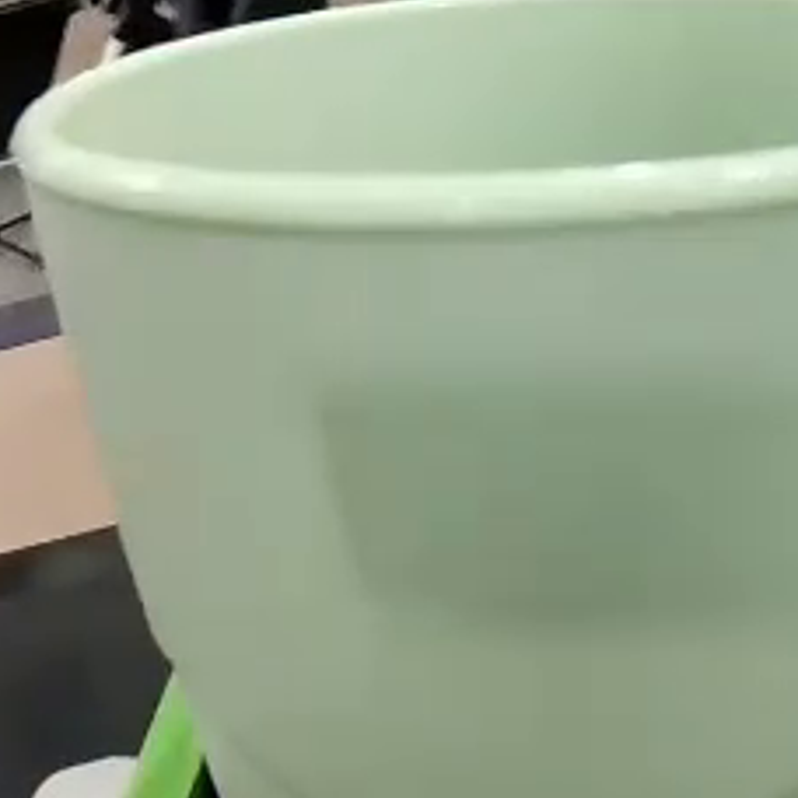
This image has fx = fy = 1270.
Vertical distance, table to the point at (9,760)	0mm.
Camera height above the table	279mm.
